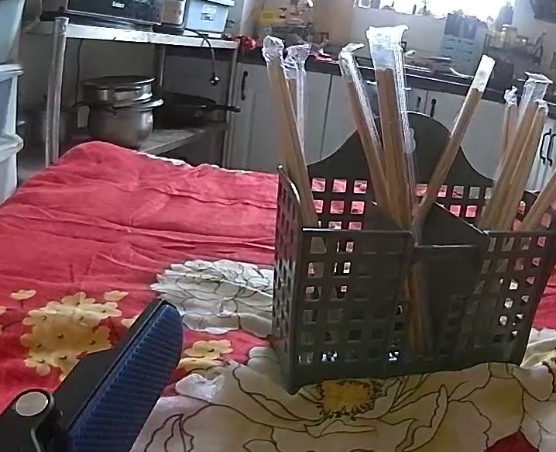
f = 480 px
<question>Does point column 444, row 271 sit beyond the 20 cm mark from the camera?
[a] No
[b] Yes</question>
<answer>b</answer>
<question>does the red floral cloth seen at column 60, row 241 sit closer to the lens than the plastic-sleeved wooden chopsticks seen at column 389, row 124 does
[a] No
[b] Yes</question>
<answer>a</answer>
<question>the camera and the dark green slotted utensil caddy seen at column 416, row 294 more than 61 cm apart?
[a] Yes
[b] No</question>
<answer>b</answer>
